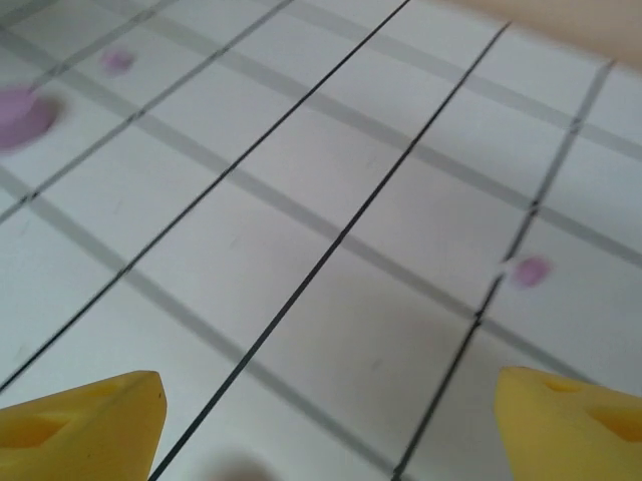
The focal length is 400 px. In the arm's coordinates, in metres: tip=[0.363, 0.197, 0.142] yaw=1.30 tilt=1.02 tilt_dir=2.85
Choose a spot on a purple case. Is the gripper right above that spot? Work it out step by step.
Purple case: at (20, 115)
Where the gripper would land: (320, 445)
Offset right in the image ≈ -0.220 m
Offset up in the image ≈ 0.215 m
Image right, in the arm's axes = (cos(yaw), sin(yaw)) = (cos(1.30), sin(1.30)) = (0.267, 0.964)
Image up, in the arm's axes = (-sin(yaw), cos(yaw)) = (-0.964, 0.267)
Move = offset right × image right + offset up × image up = -0.220 × (0.267, 0.964) + 0.215 × (-0.964, 0.267) = (-0.266, -0.155) m
Target = tip + move = (0.363, 0.197) + (-0.266, -0.155) = (0.097, 0.042) m
Distance to move = √((-0.266)² + (-0.155)²) = 0.308 m
Lined up (within 0.02 m)? 0.308 ≥ 0.02, so no
